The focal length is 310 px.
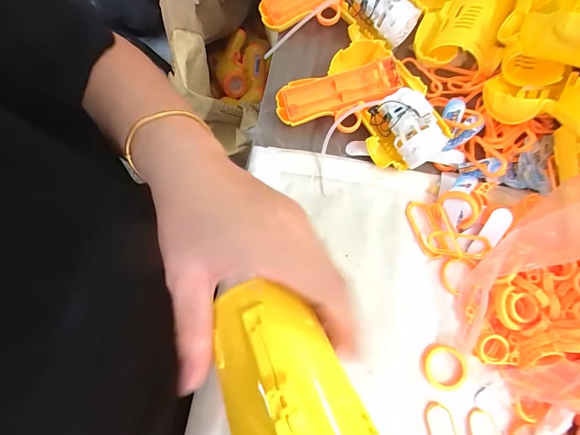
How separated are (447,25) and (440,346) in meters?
0.31

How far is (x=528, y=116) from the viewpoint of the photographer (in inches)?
10.52

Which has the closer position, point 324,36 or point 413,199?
point 413,199

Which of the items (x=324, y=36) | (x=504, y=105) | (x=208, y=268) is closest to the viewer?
(x=208, y=268)

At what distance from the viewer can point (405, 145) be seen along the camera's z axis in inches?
10.55

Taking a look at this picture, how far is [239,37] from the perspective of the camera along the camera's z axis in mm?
704

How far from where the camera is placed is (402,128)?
0.887 feet

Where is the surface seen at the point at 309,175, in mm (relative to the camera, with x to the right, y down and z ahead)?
(19, -40, 295)

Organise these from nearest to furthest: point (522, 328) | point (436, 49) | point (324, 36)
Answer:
point (522, 328) < point (436, 49) < point (324, 36)

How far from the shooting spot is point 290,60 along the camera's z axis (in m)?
0.33

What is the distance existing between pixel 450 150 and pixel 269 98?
0.19m

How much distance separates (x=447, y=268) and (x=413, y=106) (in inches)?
5.83

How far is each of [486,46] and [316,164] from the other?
0.20 meters

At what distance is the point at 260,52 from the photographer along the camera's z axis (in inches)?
28.49

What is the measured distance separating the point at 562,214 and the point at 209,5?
24.04 inches

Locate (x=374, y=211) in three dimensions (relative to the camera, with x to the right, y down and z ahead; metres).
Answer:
(0.079, -0.005, 0.286)

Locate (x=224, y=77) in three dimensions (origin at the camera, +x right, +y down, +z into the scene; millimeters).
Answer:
(-144, -309, 675)

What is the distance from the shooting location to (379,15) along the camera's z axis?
0.31 metres

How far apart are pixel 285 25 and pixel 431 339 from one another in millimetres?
337

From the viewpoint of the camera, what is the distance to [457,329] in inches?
10.42

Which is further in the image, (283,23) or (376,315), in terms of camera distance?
(283,23)

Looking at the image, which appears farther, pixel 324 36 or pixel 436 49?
pixel 324 36

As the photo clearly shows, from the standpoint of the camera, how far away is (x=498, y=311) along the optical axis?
0.25 metres
